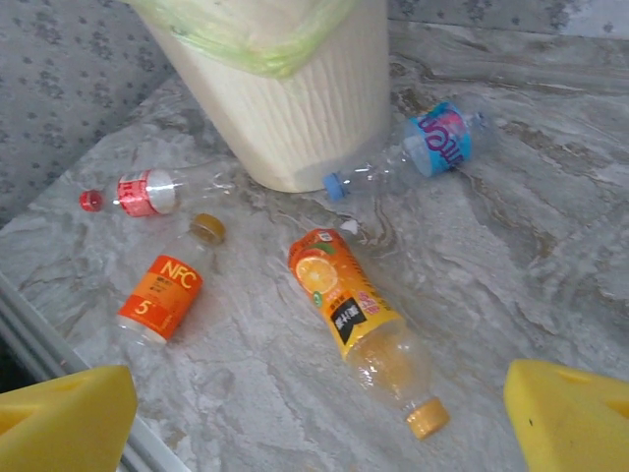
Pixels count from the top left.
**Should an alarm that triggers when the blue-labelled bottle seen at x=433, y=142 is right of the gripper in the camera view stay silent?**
no

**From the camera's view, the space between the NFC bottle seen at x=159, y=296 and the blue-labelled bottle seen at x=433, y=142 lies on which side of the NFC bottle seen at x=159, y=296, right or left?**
right

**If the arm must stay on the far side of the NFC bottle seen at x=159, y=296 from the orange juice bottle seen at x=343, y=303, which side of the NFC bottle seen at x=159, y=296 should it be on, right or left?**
left

